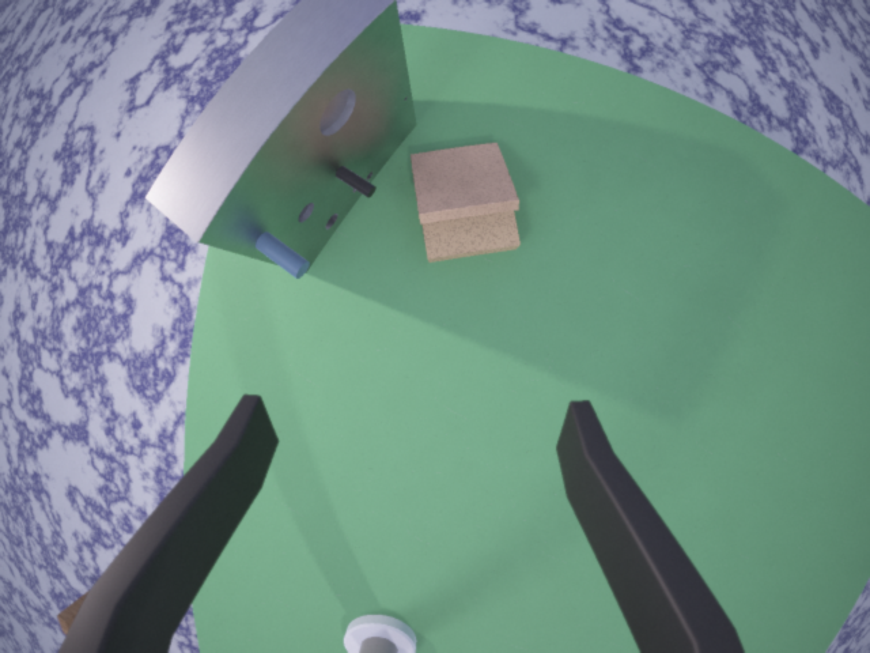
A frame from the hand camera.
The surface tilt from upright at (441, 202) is 61°.
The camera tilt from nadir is 2°.
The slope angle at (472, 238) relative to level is 0°.
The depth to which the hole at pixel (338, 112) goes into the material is 7 millimeters.
